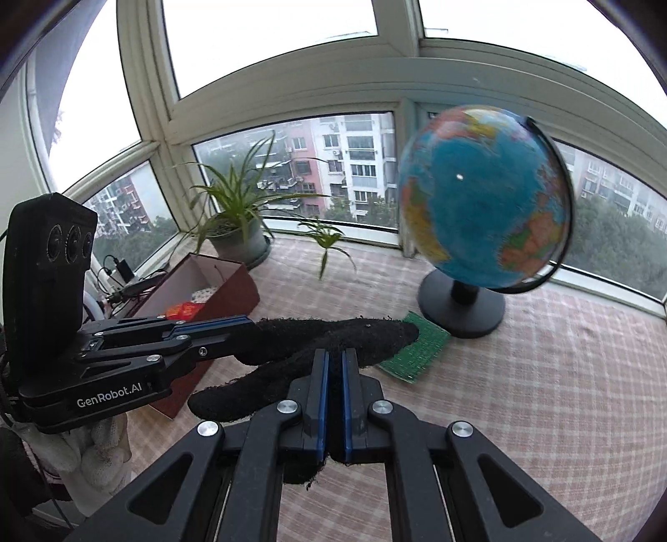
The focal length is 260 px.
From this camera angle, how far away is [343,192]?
587 millimetres

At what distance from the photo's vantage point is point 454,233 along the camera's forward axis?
0.241 metres

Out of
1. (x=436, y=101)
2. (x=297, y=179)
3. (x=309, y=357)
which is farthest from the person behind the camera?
(x=297, y=179)

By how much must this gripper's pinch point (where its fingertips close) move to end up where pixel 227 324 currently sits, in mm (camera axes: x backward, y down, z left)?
(-13, -16, 65)

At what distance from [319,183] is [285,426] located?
604mm

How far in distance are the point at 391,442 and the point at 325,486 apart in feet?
0.957

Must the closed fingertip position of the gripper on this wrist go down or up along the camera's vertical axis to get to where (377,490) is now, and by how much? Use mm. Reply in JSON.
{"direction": "down", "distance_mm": 219}

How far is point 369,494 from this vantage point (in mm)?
250

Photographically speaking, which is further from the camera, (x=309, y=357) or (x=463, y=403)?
(x=463, y=403)

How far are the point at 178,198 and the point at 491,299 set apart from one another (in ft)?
3.087

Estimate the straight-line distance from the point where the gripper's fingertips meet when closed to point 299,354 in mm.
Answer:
23

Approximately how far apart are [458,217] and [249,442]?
251 millimetres

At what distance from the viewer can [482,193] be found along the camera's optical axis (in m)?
0.202

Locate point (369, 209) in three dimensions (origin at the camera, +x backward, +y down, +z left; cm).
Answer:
(-59.3, -19.4, -8.4)

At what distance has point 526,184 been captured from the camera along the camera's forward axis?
0.178 meters

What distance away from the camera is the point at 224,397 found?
0.425 feet

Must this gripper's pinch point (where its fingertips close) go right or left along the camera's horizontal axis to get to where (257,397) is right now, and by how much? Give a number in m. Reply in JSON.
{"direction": "left", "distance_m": 0.045}

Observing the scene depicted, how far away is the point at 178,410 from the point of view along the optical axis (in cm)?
35.8

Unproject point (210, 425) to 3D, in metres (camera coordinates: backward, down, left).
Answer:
(-0.066, 0.043, 0.039)

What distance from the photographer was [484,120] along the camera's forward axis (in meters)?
0.190

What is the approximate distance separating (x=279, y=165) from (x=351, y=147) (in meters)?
0.206

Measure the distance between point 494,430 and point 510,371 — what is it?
106 mm

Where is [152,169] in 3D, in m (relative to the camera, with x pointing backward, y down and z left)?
(-0.629, -0.400, 0.607)

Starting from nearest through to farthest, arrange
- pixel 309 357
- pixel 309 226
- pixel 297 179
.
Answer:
pixel 309 357, pixel 309 226, pixel 297 179

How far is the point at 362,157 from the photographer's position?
1.645 ft

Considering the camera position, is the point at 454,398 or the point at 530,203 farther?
the point at 454,398

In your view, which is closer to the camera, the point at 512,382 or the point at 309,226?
the point at 512,382
